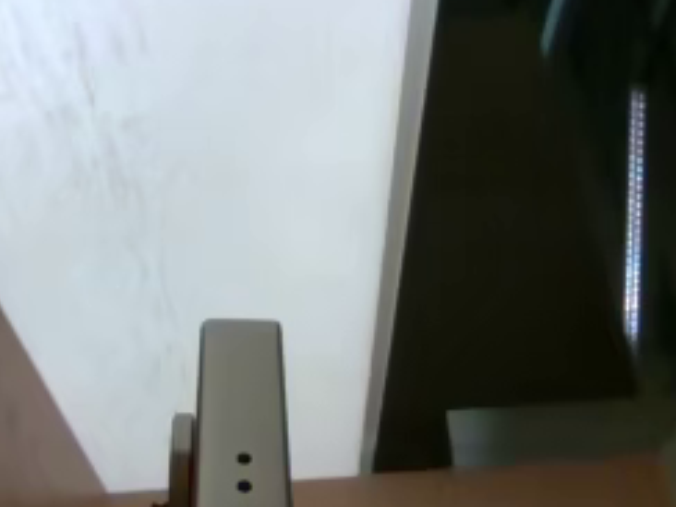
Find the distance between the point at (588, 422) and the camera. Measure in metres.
Somewhere near 1.305 metres.
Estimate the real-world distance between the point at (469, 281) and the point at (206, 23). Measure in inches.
32.8 inches or so.
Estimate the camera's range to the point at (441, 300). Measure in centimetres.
Its depth is about 132.7 centimetres.
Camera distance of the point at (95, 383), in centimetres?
Somewhere near 97.6 centimetres.
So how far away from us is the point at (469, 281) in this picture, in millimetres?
Estimated at 1331 millimetres.
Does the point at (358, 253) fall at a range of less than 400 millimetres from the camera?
Nope
